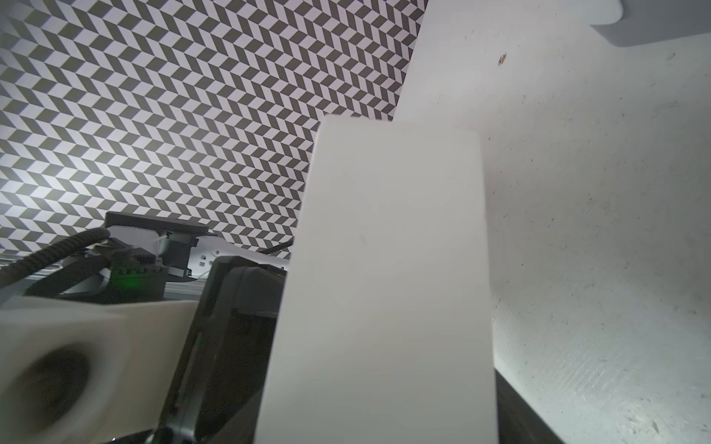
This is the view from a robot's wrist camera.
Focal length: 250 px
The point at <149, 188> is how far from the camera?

It's 0.540 meters away.

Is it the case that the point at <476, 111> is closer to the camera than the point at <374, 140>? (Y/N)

N

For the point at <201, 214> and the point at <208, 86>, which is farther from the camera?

The point at <201, 214>, by depth.

